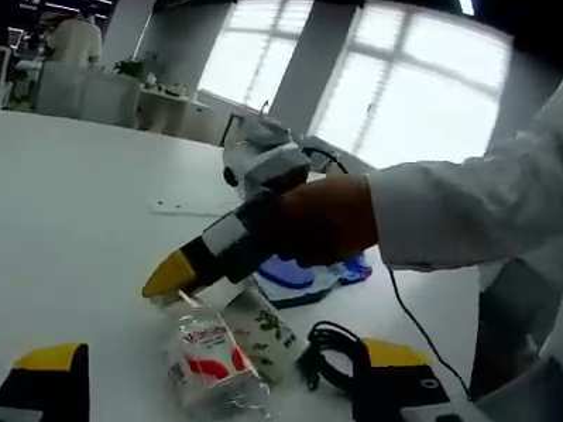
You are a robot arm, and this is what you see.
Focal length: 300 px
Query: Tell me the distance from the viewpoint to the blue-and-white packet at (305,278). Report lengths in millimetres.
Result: 466 millimetres
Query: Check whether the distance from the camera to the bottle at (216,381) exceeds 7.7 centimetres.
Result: Yes
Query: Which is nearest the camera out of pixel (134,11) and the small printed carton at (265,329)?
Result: The small printed carton at (265,329)
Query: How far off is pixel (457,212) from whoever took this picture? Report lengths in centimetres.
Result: 22.0 centimetres
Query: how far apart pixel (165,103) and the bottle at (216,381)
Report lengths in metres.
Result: 3.945 metres
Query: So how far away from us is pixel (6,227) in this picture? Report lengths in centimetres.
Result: 24.1 centimetres
